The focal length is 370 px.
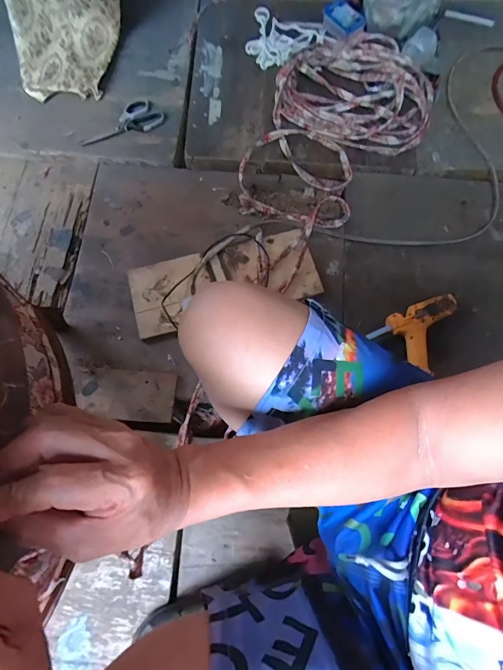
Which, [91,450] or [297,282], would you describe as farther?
[297,282]

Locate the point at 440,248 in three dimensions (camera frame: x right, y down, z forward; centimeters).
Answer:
(43.1, -19.6, 85.1)

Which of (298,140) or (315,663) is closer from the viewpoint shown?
(315,663)

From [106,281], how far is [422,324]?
693 millimetres

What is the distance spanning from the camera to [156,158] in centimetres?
94.6

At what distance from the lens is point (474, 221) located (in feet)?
2.90

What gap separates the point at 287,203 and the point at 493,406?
2.523ft

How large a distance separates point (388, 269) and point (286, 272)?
0.23 metres

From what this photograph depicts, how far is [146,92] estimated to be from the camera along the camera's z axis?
1012mm

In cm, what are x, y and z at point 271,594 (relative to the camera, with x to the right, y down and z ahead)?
(2.1, 26.8, 38.6)

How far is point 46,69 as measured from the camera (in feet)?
3.27

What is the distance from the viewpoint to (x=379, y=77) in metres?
0.94

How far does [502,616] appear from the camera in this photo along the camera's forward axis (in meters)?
0.25

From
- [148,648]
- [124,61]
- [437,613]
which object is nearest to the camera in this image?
[437,613]

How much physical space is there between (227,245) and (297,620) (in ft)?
2.29

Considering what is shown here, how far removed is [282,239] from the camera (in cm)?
86.5

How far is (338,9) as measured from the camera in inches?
41.96

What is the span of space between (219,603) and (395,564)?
0.18 meters

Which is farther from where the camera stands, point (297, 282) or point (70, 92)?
point (70, 92)

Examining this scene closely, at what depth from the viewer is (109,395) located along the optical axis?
747 mm

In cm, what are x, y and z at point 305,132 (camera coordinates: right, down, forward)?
(13.4, -50.0, 92.5)

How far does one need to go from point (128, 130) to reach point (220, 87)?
26.9 centimetres

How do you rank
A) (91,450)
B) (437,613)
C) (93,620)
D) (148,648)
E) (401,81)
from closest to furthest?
(91,450) < (437,613) < (148,648) < (93,620) < (401,81)
